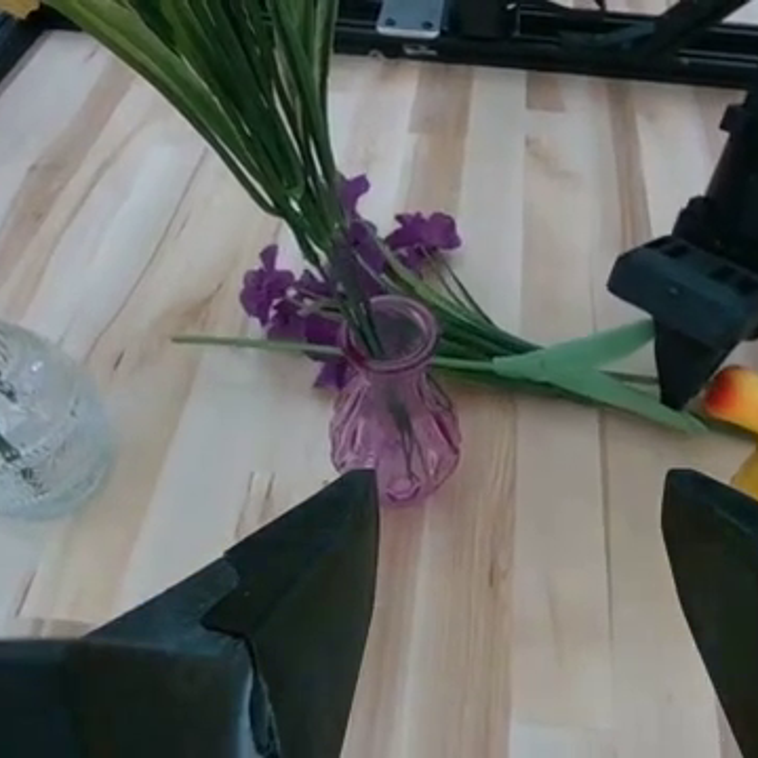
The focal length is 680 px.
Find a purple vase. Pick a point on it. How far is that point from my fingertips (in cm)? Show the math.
Where the fingertips would meet: at (522, 504), depth ≈ 11.0 cm
Purple vase: at (394, 417), depth ≈ 28.3 cm
Forward = object depth − fingertip depth = 28.3 − 11.0 = 17.3 cm
Right of the fingertips ≈ -3.7 cm
Down from the fingertips ≈ -0.6 cm
Total distance = √(forward² + right² + down²) = √(17.3² + (-3.7)² + (-0.6)²) = 17.7 cm
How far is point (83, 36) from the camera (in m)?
0.562
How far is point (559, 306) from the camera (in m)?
0.418
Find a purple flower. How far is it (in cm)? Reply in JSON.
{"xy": [268, 283], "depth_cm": 38.8}
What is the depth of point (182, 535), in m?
0.319
